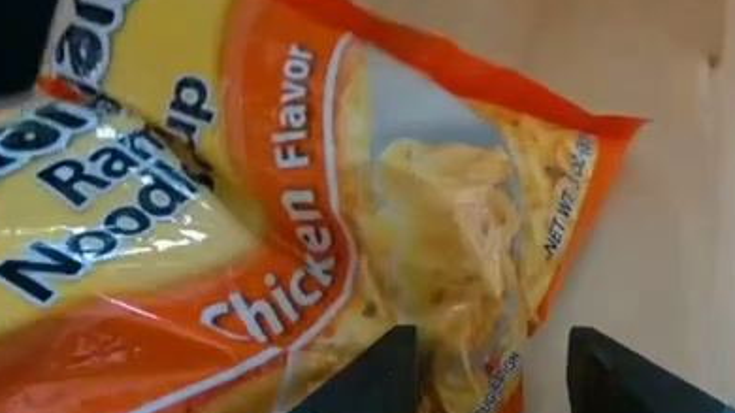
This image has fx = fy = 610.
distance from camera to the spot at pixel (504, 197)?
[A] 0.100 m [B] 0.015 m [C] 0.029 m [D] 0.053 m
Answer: A
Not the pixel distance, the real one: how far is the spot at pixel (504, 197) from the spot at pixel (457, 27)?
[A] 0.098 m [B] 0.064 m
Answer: B
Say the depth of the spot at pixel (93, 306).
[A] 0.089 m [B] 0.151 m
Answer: A
